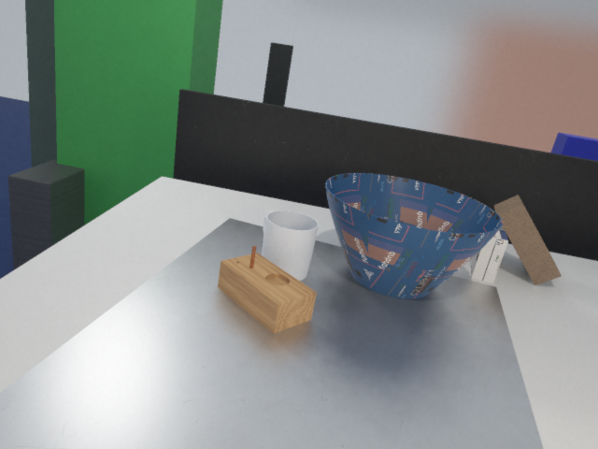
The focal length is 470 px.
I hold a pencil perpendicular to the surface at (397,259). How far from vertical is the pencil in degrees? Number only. 64
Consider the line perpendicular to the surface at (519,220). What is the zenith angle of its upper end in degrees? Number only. 90
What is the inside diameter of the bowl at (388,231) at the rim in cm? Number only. 23
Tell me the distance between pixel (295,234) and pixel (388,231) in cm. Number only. 12
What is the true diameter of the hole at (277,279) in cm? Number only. 3
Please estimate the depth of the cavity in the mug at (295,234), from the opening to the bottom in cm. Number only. 7
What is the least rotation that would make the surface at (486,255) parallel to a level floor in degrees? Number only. 90
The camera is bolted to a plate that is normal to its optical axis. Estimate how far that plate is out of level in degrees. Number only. 69
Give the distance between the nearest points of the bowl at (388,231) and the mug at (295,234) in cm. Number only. 2
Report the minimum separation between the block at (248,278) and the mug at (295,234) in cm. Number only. 2
